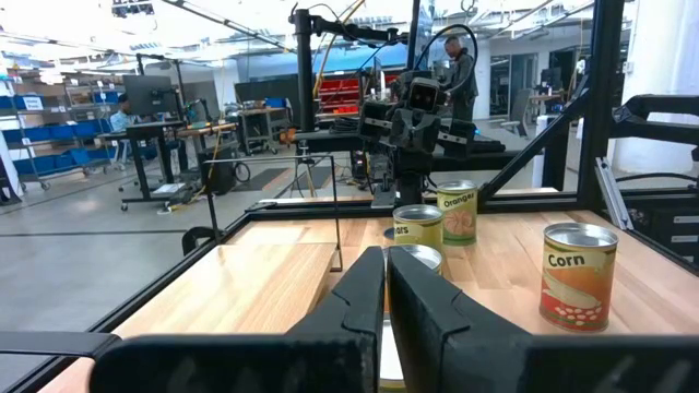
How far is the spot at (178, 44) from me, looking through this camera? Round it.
approx. 189 in
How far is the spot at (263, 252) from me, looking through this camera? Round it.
approx. 21 in
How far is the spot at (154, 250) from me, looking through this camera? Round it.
approx. 112 in
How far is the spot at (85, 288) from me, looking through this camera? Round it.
approx. 91 in
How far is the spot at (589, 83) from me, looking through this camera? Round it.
approx. 25 in
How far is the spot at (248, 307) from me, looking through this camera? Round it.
approx. 15 in
